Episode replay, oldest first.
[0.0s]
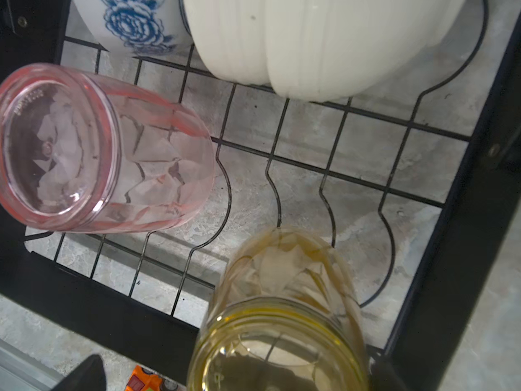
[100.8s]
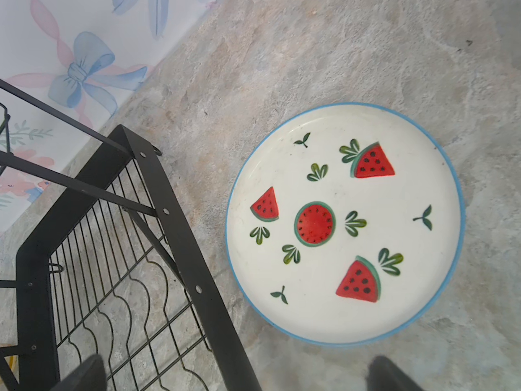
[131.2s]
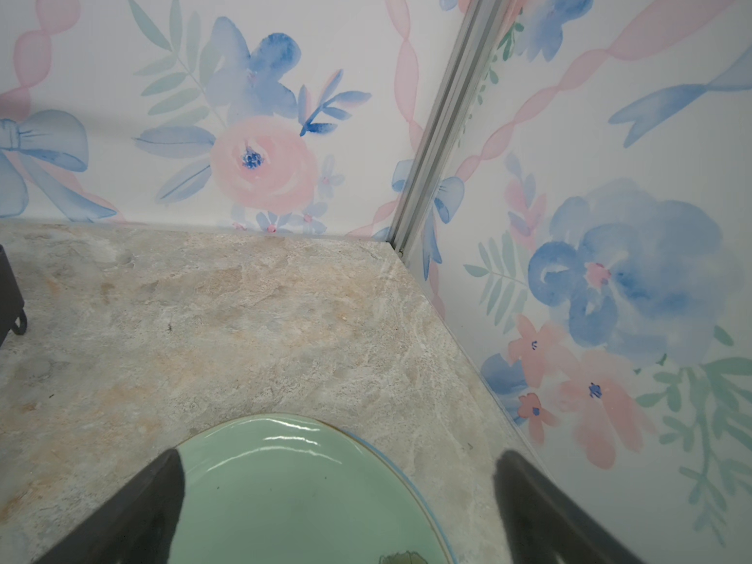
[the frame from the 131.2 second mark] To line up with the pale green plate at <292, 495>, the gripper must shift left.
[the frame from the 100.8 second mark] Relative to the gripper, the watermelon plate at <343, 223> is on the right.
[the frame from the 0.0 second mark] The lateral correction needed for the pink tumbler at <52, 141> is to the left.
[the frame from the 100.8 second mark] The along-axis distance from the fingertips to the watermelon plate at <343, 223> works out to 15.9 centimeters.
